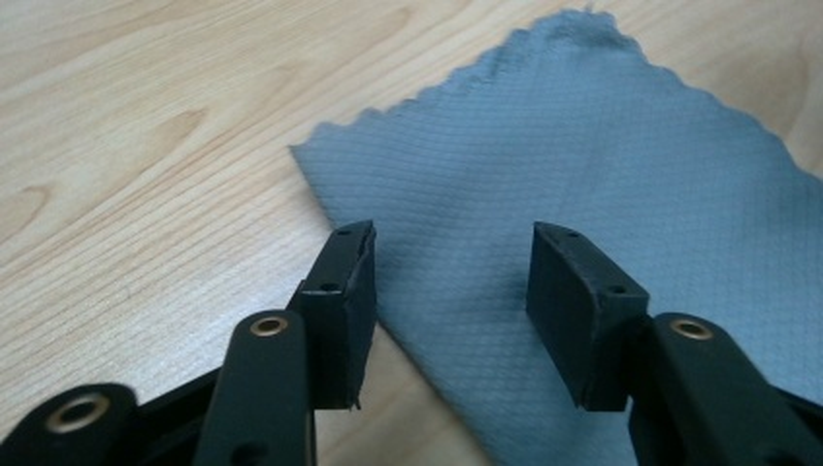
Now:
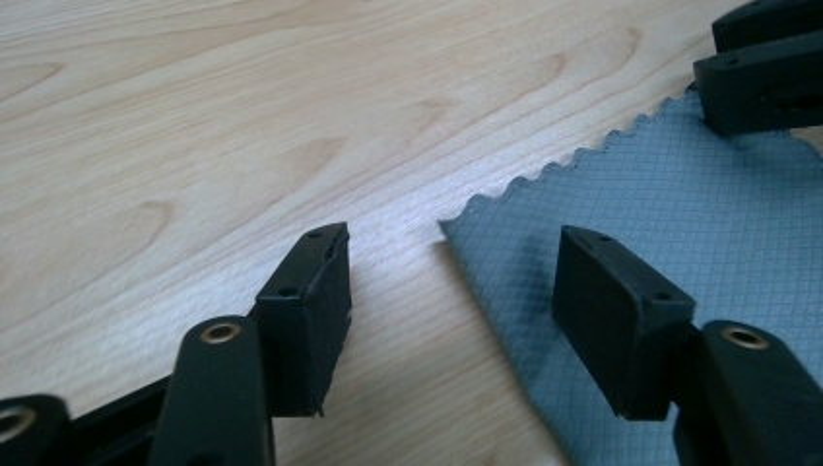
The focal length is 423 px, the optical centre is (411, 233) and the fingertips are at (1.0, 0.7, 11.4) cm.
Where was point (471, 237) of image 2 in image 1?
[319, 161]
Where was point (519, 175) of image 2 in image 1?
[368, 107]
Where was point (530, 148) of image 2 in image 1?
[379, 89]
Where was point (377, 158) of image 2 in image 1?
[238, 119]
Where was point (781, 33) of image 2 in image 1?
out of view
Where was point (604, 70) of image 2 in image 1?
[447, 14]
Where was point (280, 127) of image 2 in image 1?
[150, 107]
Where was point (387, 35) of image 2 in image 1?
[247, 17]
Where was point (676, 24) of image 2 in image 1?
out of view
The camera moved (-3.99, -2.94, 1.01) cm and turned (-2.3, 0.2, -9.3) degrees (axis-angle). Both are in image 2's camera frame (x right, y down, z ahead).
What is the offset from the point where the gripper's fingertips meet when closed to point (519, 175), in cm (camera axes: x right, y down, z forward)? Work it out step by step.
In image 1: (368, 107)
Lens distortion: small
Without the rotation = (368, 107) rotated by (2.3, -0.2, 9.3) degrees = (389, 83)
Parallax in x = 389 - 519 = -130 px
Pixels from centre = 389 - 411 = -22 px
Depth = (focal length * move right - pixels from centre * move ahead) / parallax = (423 * (-3.99) - (-22) * 1.01) / (-130) = (-1687.77 - (-22.22)) / (-130) = -1665.55 / (-130) = 12.8 cm
Right of the camera = (x - centre x) * depth / focal length = (519 - 411) * 12.8 / 423 = 3.3 cm
Down from the camera = (y - centre y) * depth / focal length = (175 - 233) * 12.8 / 423 = -1.8 cm
From the fingertips = (right, down, depth) - fingertips = (3.3, -1.8, 12.8) - (1.0, 0.7, 11.4) = (2.3, -2.5, 1.4) cm
Would the fingertips close on that exact spot? no
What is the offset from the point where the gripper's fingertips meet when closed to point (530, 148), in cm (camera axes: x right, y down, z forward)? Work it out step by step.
In image 1: (379, 89)
Lens distortion: small
Without the rotation = (379, 89) rotated by (2.3, -0.2, 9.3) degrees = (402, 66)
Parallax in x = 402 - 530 = -128 px
Pixels from centre = 402 - 411 = -9 px
Depth = (focal length * move right - pixels from centre * move ahead) / parallax = (423 * (-3.99) - (-9) * 1.01) / (-128) = (-1687.77 - (-9.09)) / (-128) = -1678.68 / (-128) = 13.1 cm
Right of the camera = (x - centre x) * depth / focal length = (530 - 411) * 13.1 / 423 = 3.7 cm
Down from the camera = (y - centre y) * depth / focal length = (148 - 233) * 13.1 / 423 = -2.6 cm
From the fingertips = (right, down, depth) - fingertips = (3.7, -2.6, 13.1) - (1.0, 0.7, 11.4) = (2.7, -3.3, 1.7) cm
Would the fingertips close on that exact spot? no
